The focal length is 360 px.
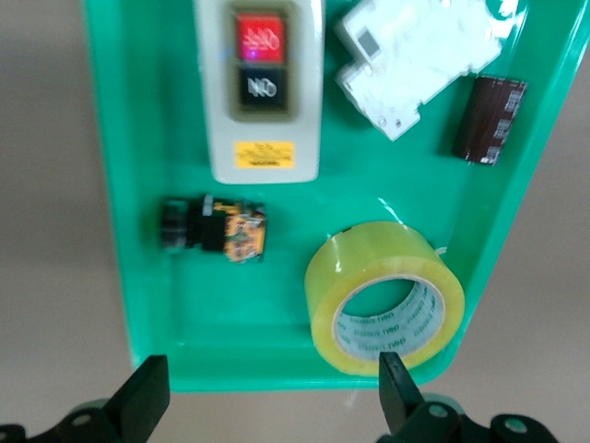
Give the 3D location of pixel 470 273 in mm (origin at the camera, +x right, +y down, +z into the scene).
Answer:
(130, 36, 269)

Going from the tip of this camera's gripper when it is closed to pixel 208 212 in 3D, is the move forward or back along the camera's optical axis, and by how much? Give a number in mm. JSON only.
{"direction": "forward", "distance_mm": 57}

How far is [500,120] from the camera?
21.3cm

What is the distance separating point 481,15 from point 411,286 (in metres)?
0.200

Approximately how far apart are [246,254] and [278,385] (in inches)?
5.23

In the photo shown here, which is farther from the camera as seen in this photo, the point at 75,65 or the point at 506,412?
the point at 506,412

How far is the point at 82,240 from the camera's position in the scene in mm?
250

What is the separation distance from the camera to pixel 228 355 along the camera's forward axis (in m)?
0.304

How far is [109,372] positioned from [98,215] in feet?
0.510

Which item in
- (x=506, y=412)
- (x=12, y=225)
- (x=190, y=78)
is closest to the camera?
(x=190, y=78)

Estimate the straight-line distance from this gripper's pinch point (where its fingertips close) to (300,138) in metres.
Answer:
0.109

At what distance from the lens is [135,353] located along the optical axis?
0.265m

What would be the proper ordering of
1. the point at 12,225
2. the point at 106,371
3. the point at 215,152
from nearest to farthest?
the point at 215,152
the point at 12,225
the point at 106,371

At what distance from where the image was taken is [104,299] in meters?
0.275

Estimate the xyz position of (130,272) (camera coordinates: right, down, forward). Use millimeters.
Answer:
(-109, 31, 233)

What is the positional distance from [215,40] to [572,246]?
32.2cm

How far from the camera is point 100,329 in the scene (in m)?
0.289

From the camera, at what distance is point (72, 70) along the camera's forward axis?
20.1cm

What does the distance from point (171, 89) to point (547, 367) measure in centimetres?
44.1

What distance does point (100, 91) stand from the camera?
182mm

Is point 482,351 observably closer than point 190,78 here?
No

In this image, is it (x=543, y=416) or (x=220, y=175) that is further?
(x=543, y=416)

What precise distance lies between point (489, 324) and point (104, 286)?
0.338 meters

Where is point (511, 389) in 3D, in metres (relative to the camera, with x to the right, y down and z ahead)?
(0.233, 0.179, 0.386)

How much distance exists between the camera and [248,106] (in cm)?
17.1

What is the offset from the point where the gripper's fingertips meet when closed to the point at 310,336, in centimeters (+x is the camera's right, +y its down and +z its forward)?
(2.1, 3.6, 15.1)

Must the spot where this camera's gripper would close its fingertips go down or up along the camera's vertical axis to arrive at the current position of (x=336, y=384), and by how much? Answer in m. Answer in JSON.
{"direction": "down", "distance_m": 0.075}
